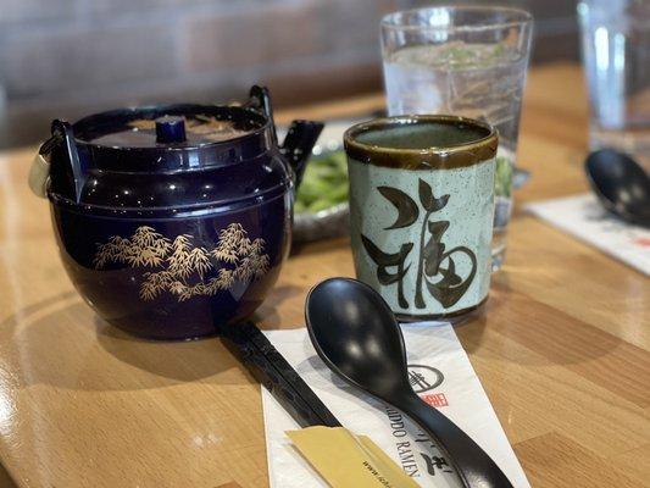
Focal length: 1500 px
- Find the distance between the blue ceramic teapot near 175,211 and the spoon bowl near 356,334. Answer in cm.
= 10.5
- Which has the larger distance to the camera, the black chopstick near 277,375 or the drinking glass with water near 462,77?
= drinking glass with water
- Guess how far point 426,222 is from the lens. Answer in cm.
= 73.2
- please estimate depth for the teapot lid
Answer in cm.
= 72.5
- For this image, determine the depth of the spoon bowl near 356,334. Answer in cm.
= 71.7
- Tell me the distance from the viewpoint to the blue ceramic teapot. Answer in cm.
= 70.9
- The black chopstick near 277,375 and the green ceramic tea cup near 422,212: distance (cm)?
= 10.7
